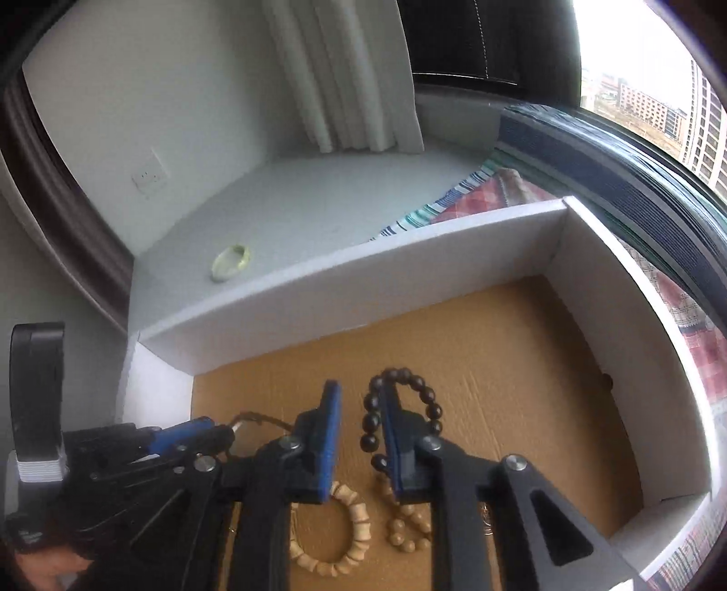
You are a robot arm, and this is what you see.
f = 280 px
Query: Say the depth of pixel (343, 268). Answer in a sentence.
Result: It's roughly 21.1 centimeters from the lens.
Query: Say the depth of pixel (407, 437). Answer in a sentence.
Result: It's roughly 7.7 centimeters from the lens.
Query: Say the depth of pixel (341, 351). Answer in a sentence.
Result: It's roughly 27.1 centimeters from the lens.
Query: Say the depth of pixel (156, 159). Answer in a sentence.
Result: It's roughly 49.1 centimeters from the lens.
Query: Say the depth of pixel (375, 206). Answer in a sentence.
Result: It's roughly 41.2 centimeters from the lens.
